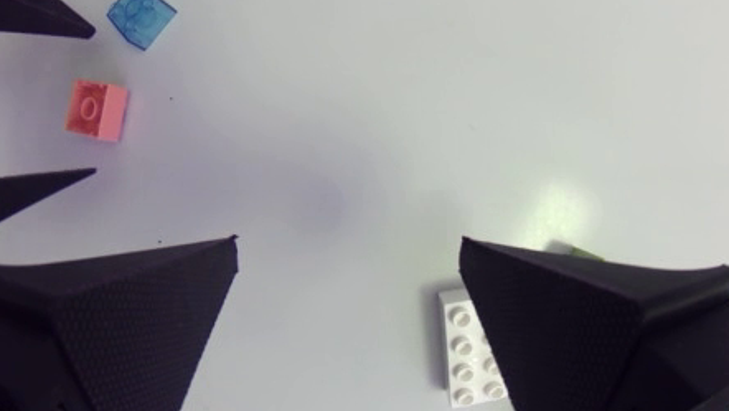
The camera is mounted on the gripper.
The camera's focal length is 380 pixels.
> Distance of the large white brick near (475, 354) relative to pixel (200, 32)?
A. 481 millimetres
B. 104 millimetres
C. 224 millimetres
C. 224 millimetres
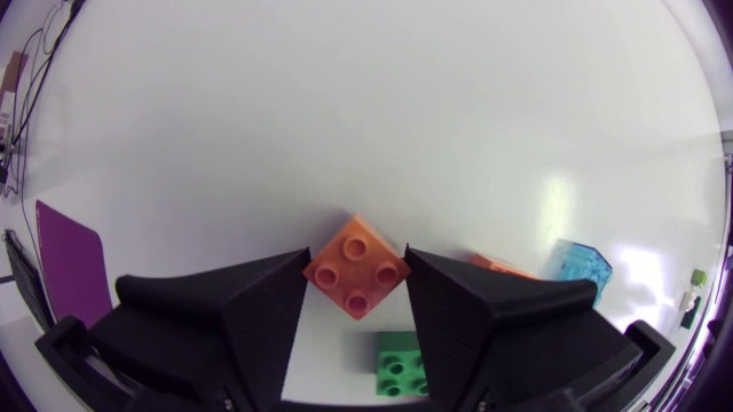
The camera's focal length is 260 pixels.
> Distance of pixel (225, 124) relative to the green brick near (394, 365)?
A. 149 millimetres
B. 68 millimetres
A. 149 millimetres
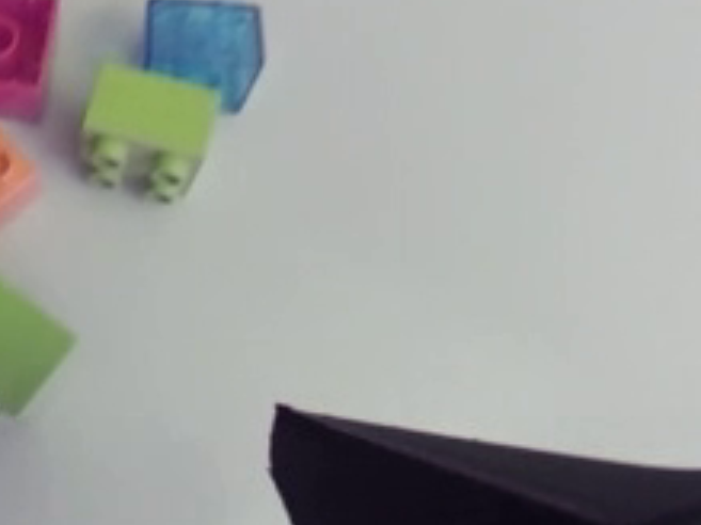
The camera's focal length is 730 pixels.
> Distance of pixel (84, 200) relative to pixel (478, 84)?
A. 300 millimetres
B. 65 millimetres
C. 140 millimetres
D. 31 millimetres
C. 140 millimetres
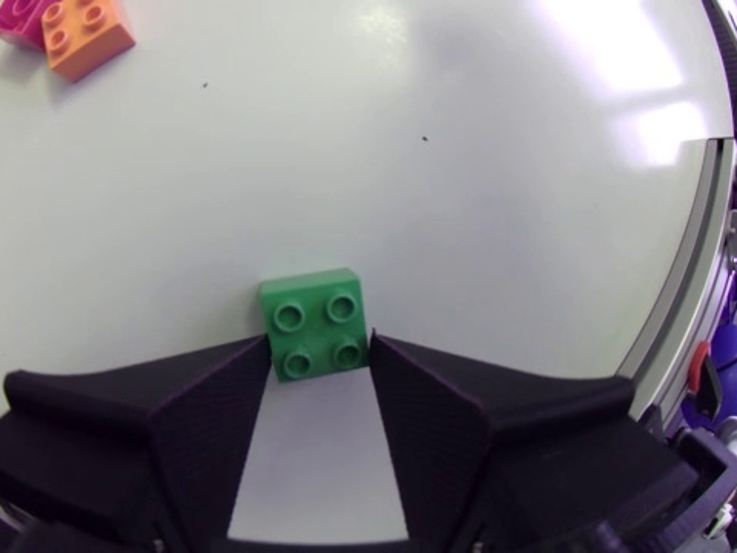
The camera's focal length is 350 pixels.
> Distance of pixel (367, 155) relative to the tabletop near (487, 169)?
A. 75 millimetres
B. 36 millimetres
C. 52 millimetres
C. 52 millimetres
